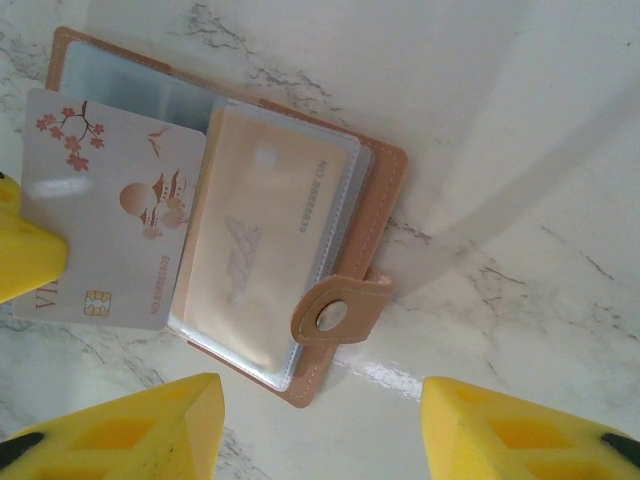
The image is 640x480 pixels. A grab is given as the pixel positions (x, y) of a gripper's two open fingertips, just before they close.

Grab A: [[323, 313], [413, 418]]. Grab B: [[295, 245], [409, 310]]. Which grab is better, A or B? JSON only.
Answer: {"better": "B", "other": "finger_hits_object"}

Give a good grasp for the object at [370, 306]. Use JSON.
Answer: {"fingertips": [[293, 262], [396, 341]]}

